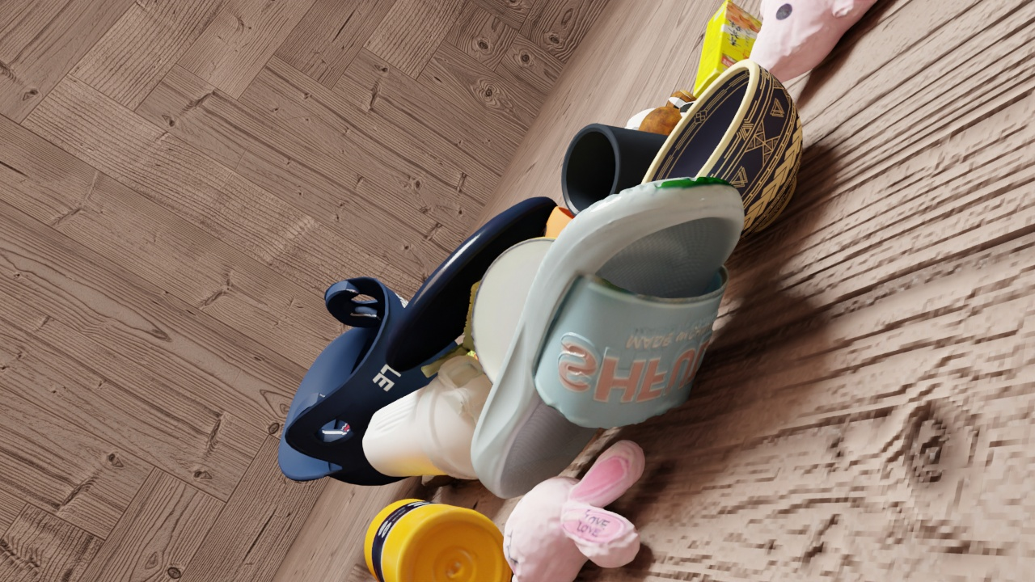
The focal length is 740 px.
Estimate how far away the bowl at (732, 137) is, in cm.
42.5
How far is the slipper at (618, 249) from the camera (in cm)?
38.8
